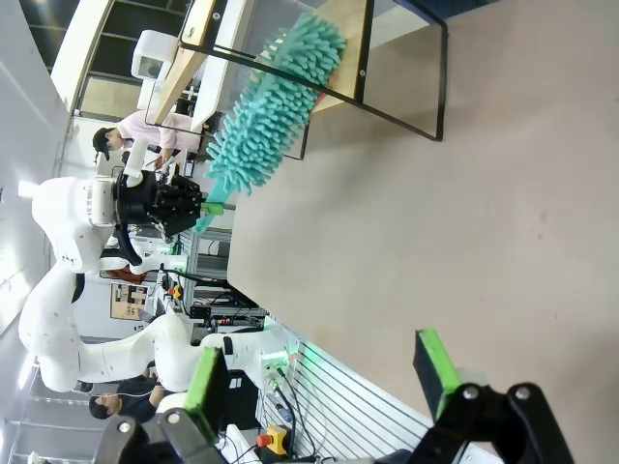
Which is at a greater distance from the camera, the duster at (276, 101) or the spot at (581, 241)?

The duster at (276, 101).

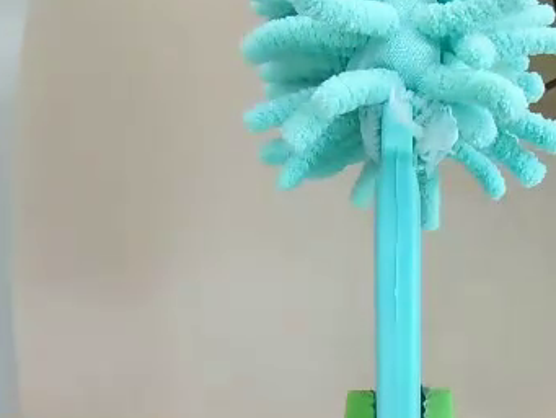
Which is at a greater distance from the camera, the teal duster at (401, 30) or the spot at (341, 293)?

The spot at (341, 293).

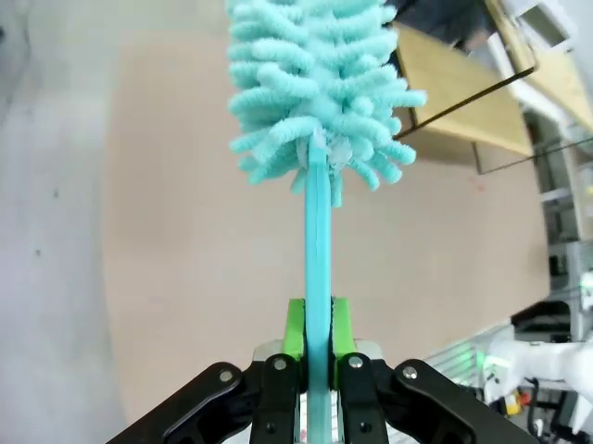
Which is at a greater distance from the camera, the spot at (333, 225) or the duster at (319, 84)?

The spot at (333, 225).

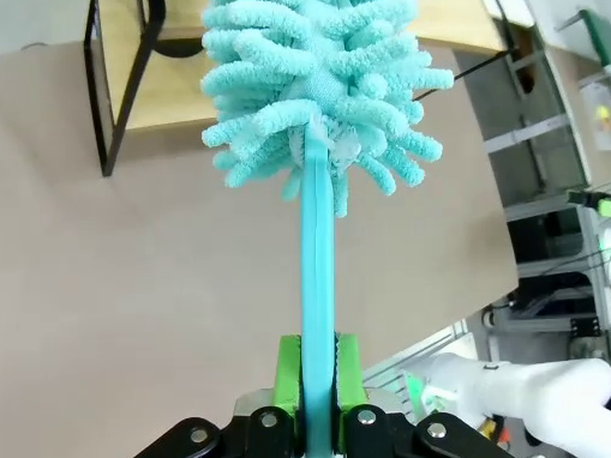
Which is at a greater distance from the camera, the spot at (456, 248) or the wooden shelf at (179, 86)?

The spot at (456, 248).

